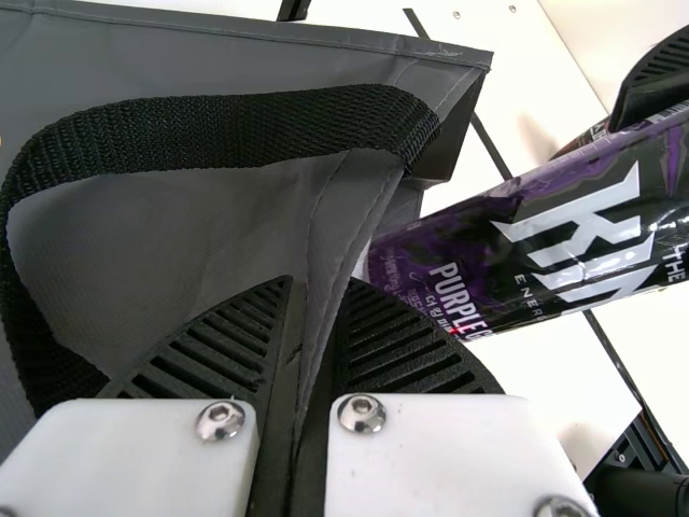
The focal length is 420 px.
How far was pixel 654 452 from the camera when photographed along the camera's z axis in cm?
50.5

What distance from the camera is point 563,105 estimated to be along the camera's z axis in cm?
64.8

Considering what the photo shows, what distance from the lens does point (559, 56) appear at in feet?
2.258

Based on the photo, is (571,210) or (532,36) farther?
(532,36)

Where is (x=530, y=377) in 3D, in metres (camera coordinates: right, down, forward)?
(0.205, 0.138, 0.460)

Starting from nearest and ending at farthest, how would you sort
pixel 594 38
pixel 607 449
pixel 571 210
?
pixel 571 210
pixel 607 449
pixel 594 38

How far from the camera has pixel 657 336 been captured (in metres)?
0.569

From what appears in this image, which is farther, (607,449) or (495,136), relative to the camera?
(495,136)

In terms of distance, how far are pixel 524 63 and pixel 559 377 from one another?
46.6 cm

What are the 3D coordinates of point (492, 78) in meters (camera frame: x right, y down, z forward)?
(0.212, -0.249, 0.598)

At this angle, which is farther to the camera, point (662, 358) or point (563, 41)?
point (563, 41)

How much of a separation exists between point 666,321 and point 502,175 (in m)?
0.323

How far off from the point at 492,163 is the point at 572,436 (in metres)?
0.334

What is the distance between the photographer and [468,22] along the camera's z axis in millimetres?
617

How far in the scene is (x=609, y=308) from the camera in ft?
1.794

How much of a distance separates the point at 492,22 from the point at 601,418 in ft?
1.888

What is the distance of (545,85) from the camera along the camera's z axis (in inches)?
25.42

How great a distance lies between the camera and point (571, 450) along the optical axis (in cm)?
45.2

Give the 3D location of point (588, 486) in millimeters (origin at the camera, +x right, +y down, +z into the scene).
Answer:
(263, 252, 448)

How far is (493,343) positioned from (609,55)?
53.0cm

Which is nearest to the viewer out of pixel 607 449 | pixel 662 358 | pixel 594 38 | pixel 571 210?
pixel 571 210

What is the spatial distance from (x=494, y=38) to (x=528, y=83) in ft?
0.280

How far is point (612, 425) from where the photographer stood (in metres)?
0.487
